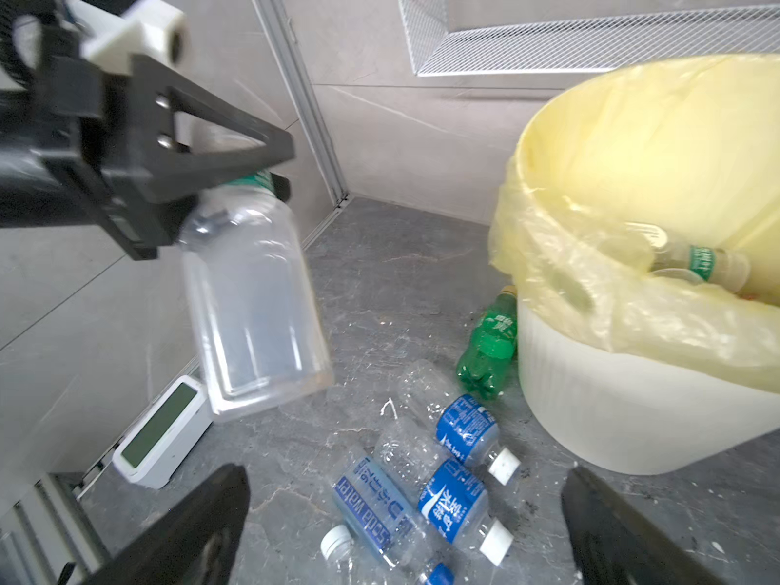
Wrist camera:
* **nearer to end effector the green bottle near 481,364 vs the green label near 703,254:** The green bottle.
* **the yellow bag near 664,145 lateral side relative to the gripper:** Right.
* **the yellow bag near 664,145 approach depth from fingertips:** 27.0 cm.
